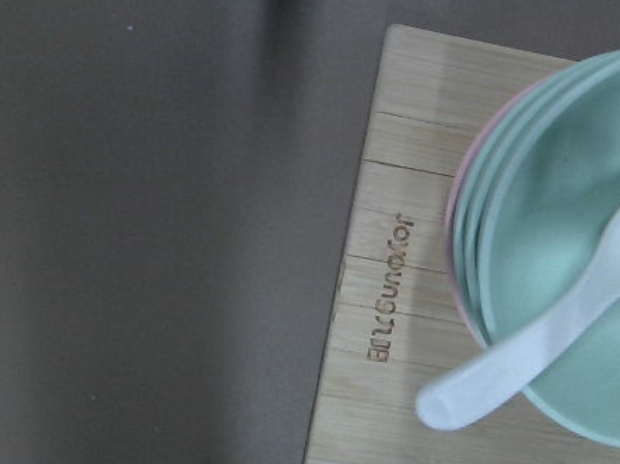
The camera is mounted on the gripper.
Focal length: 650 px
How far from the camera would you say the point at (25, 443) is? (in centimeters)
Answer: 32.5 cm
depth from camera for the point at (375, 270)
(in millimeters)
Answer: 299 mm
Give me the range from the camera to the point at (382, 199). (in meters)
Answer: 0.296 m
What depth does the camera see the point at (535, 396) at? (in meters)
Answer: 0.202 m
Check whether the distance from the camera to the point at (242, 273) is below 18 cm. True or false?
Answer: False
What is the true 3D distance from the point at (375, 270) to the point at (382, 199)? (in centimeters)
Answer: 3.3 cm
